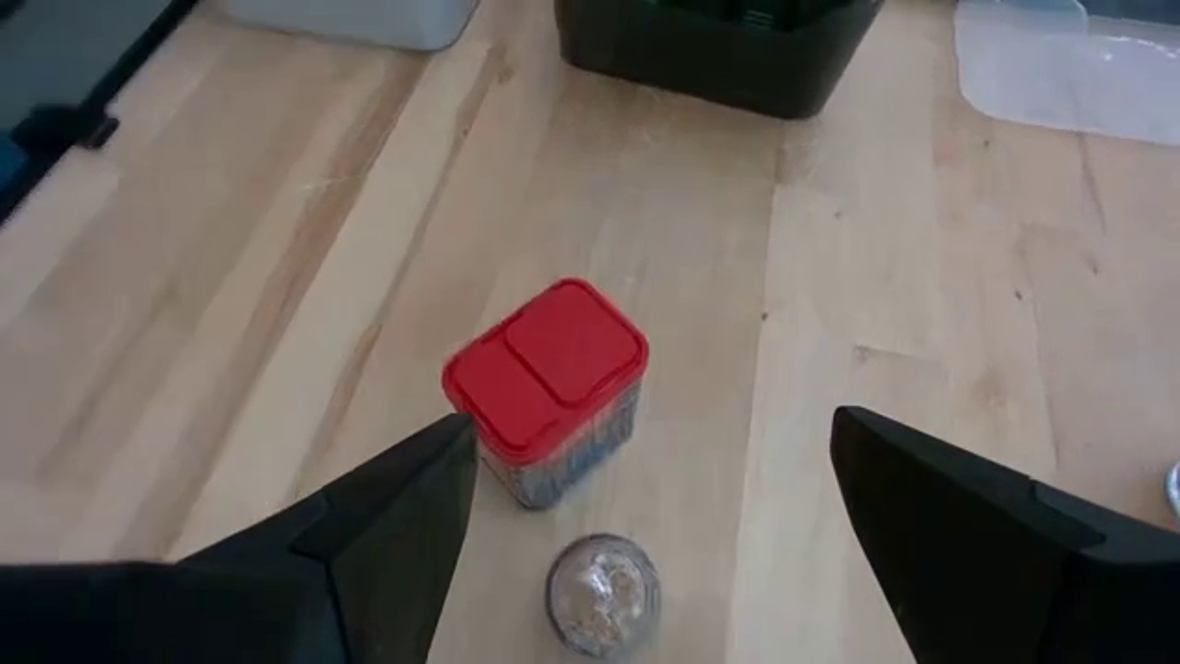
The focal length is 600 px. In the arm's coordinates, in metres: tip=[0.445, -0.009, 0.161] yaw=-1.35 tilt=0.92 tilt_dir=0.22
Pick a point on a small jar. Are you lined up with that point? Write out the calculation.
Small jar: at (603, 594)
Where the gripper would land if lowered straight down: (623, 556)
Error right in the picture ~ -0.007 m
Error up in the picture ~ -0.012 m
Picture right, in the arm's axes = (cos(yaw), sin(yaw)) = (cos(-1.35), sin(-1.35)) = (0.219, -0.976)
Picture up, in the arm's axes = (-sin(yaw), cos(yaw)) = (0.976, 0.219)
Move = error right * picture right + error up * picture up = -0.007 * (0.219, -0.976) + (-0.012) * (0.976, 0.219) = (-0.013, 0.004) m
New position = tip + move = (0.445, -0.009) + (-0.013, 0.004) = (0.432, -0.005) m
Distance to move = sqrt((-0.013)**2 + 0.004**2) = 0.014 m
Lined up (within 0.02 m)? 0.014 < 0.02, so yes
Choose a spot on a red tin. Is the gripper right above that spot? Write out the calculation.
Red tin: at (546, 390)
Where the gripper would land if lowered straight down: (623, 556)
Error right in the picture ~ -0.025 m
Error up in the picture ~ 0.048 m
Picture right, in the arm's axes = (cos(yaw), sin(yaw)) = (cos(-1.35), sin(-1.35)) = (0.219, -0.976)
Picture up, in the arm's axes = (-sin(yaw), cos(yaw)) = (0.976, 0.219)
Move = error right * picture right + error up * picture up = -0.025 * (0.219, -0.976) + 0.048 * (0.976, 0.219) = (0.041, 0.035) m
New position = tip + move = (0.445, -0.009) + (0.041, 0.035) = (0.486, 0.026) m
Distance to move = sqrt(0.041**2 + 0.035**2) = 0.054 m
Lined up (within 0.02 m)? 0.054 >= 0.02, so no
